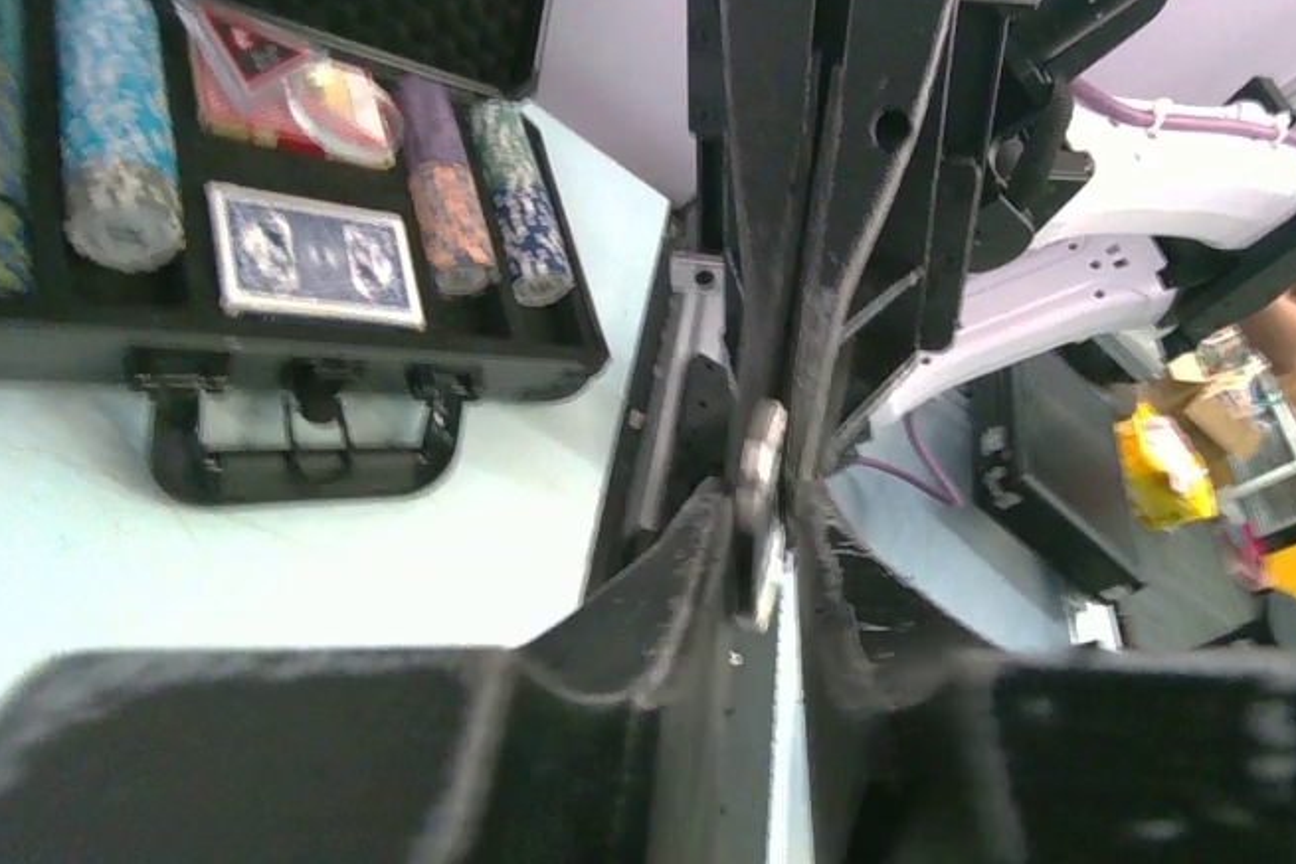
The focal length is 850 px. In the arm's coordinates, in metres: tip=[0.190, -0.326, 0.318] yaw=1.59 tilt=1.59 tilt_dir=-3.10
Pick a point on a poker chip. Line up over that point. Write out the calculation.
Poker chip: pixel (543, 279)
Where the gripper would land: (258, 843)
Offset right in the picture ≈ 0.032 m
Offset up in the picture ≈ 0.302 m
Picture right, in the arm's axes = (cos(yaw), sin(yaw)) = (cos(1.59), sin(1.59)) = (-0.019, 1.000)
Picture up, in the arm's axes = (-sin(yaw), cos(yaw)) = (-1.000, -0.019)
Move = offset right * picture right + offset up * picture up = 0.032 * (-0.019, 1.000) + 0.302 * (-1.000, -0.019) = (-0.303, 0.026) m
Goal = tip + move = (0.190, -0.326) + (-0.303, 0.026) = (-0.113, -0.300) m
Length of the move = sqrt((-0.303)^2 + 0.026^2) = 0.304 m
Lined up to begin with (within 0.02 m)? 0.304 >= 0.02, so no
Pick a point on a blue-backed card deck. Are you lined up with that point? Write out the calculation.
Blue-backed card deck: pixel (309, 256)
Where the gripper would land: (258, 843)
Offset right in the picture ≈ -0.082 m, after correcting for the viewing angle (in raw pixels, the point is right of the landing spot)
Offset up in the picture ≈ 0.236 m
Picture right, in the arm's axes = (cos(yaw), sin(yaw)) = (cos(1.59), sin(1.59)) = (-0.019, 1.000)
Picture up, in the arm's axes = (-sin(yaw), cos(yaw)) = (-1.000, -0.019)
Move = offset right * picture right + offset up * picture up = -0.082 * (-0.019, 1.000) + 0.236 * (-1.000, -0.019) = (-0.234, -0.086) m
Goal = tip + move = (0.190, -0.326) + (-0.234, -0.086) = (-0.044, -0.412) m
Length of the move = sqrt((-0.234)^2 + (-0.086)^2) = 0.249 m
Lined up (within 0.02 m)? 0.249 >= 0.02, so no
